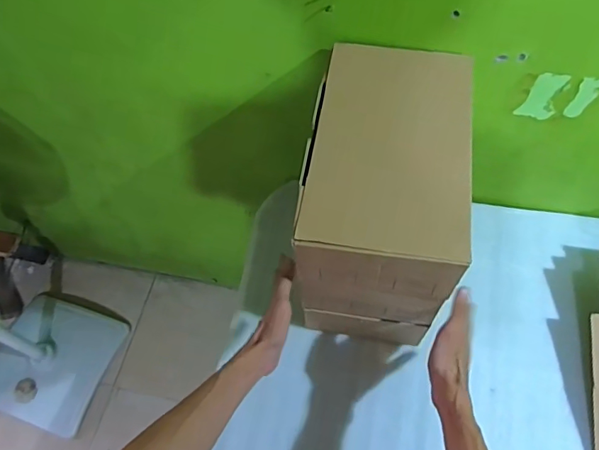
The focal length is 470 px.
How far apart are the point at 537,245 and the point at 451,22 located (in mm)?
483

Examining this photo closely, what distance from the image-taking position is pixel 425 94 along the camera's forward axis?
576 millimetres

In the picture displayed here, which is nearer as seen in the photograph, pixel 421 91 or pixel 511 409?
pixel 421 91

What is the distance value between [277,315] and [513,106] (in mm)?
470

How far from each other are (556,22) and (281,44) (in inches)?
14.47

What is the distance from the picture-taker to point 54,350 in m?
1.57

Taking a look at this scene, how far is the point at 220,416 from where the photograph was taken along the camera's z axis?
1.706 feet

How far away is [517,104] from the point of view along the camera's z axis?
0.71m

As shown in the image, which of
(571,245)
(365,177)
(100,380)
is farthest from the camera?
(100,380)

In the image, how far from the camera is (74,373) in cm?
157.4

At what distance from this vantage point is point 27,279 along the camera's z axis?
1.84 meters

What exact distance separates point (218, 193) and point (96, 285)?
94.6cm

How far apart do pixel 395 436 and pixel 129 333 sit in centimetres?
119.4

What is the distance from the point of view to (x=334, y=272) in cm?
57.9

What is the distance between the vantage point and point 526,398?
0.74 meters

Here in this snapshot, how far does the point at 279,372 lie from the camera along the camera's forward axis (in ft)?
2.59

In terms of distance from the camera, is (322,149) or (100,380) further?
(100,380)

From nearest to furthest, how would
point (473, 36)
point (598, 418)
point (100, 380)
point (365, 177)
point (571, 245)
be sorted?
point (365, 177) < point (473, 36) < point (598, 418) < point (571, 245) < point (100, 380)

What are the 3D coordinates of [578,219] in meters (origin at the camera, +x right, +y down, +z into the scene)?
(0.564, -0.011, 0.955)

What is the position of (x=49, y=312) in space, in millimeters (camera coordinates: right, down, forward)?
(-900, 315, 1695)

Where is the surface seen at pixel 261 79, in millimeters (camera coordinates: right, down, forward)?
(-61, -238, 768)

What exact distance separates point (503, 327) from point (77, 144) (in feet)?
3.33

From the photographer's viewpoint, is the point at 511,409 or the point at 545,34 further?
the point at 511,409
